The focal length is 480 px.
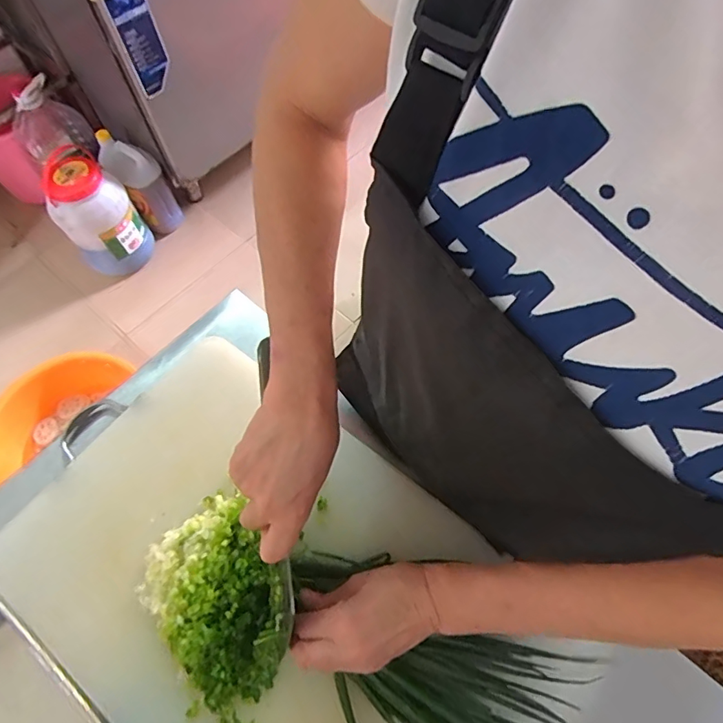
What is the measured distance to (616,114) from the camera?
13.5 cm

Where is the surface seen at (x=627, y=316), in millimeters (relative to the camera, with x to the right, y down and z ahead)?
(81, -14, 146)

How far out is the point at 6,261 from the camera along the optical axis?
1.538 metres

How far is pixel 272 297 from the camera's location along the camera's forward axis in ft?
1.160

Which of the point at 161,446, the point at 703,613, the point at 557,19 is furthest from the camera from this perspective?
the point at 161,446

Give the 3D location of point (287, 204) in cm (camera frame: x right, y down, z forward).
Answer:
(-5.1, -10.8, 33.7)

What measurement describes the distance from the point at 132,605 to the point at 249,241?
1.322m

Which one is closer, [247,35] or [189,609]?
[189,609]

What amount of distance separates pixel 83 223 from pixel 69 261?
0.294 metres

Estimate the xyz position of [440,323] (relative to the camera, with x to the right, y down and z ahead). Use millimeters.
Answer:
(33, -16, 199)

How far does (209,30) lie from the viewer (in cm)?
131.1

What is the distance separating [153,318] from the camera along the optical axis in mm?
1519

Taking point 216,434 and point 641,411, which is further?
point 216,434

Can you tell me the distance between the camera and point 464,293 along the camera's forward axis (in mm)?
181

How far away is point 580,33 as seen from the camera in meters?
0.133

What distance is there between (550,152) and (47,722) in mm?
566

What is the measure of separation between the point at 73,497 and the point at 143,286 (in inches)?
47.65

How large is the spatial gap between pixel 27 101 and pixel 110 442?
134.3 cm

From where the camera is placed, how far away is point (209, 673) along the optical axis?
0.403 m

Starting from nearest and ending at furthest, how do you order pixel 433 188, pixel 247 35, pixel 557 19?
pixel 557 19, pixel 433 188, pixel 247 35

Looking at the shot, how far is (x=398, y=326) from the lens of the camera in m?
0.235

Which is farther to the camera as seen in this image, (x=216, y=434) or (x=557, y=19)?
(x=216, y=434)

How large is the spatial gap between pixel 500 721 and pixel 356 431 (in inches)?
10.95
